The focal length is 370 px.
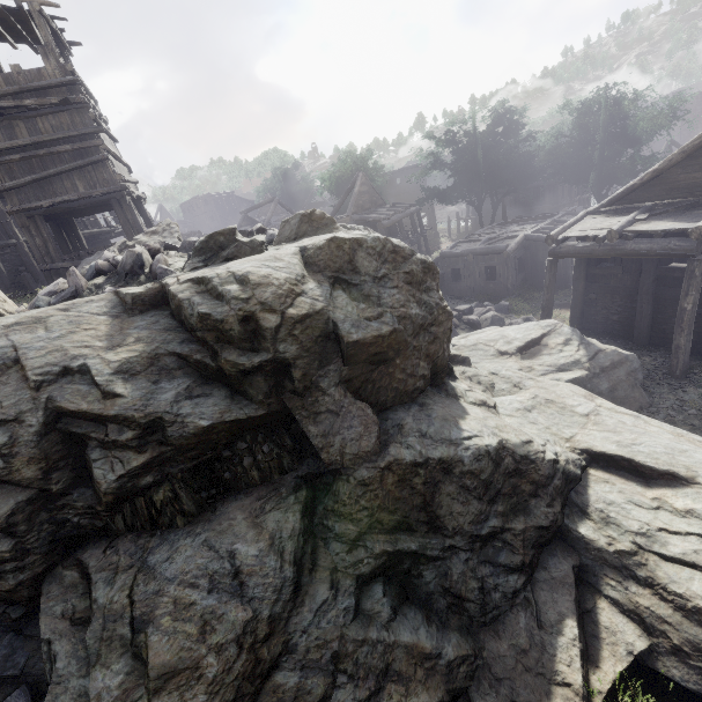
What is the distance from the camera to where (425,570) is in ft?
19.5

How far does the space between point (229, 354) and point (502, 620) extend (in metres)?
5.80

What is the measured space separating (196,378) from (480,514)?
5.23 m

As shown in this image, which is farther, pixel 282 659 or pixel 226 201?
pixel 226 201

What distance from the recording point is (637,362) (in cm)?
1192

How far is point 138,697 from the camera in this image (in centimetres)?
410

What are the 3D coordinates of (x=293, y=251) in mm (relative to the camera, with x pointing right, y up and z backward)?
(-1104, 1889, -7054)

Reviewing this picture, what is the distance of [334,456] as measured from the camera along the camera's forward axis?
20.1 ft

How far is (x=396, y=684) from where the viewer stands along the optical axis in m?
4.85

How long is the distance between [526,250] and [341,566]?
22.2m

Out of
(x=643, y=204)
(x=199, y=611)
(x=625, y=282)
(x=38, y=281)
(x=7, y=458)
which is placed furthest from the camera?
(x=38, y=281)

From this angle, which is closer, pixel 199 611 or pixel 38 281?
pixel 199 611

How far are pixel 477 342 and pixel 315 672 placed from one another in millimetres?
10715

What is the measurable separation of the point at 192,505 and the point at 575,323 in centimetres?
1678

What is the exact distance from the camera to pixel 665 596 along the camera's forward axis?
5.36 m

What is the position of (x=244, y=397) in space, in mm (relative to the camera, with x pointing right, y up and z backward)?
(-1725, -749, -5973)

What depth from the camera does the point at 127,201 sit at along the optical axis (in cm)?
1379

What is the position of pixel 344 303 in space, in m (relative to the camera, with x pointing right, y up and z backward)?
(-0.13, 0.83, -6.51)

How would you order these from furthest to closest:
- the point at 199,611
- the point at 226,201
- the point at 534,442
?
the point at 226,201, the point at 534,442, the point at 199,611

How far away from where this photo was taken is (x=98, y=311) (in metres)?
6.51

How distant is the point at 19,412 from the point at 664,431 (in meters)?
11.9

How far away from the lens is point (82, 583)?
5.36 metres

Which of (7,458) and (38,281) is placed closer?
(7,458)
